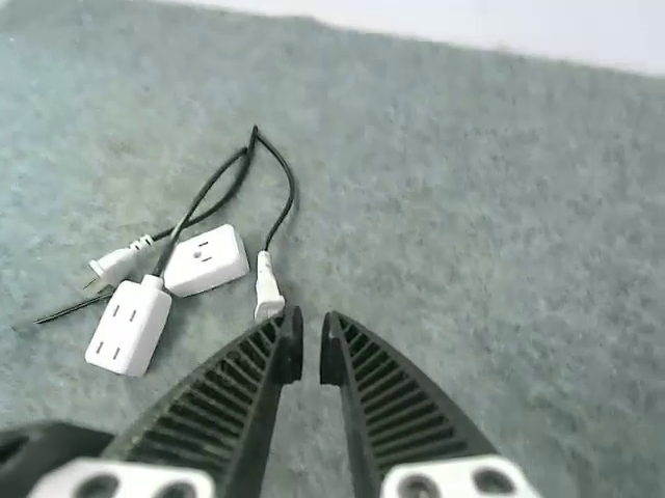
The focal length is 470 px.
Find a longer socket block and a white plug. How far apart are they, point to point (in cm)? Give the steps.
Longer socket block: at (128, 324), depth ~ 26.2 cm
White plug: at (267, 293), depth ~ 26.9 cm
Offset across the image ~ 7.8 cm
Depth offset = 26.9 - 26.2 = 0.7 cm
Total distance = sqrt(offset across the image**2 + depth offset**2) = sqrt(7.8**2 + 0.7**2) = 7.8 cm
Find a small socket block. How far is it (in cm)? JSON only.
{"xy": [205, 259], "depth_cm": 28.6}
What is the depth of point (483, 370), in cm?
24.6
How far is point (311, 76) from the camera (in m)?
0.428
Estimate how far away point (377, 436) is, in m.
0.088
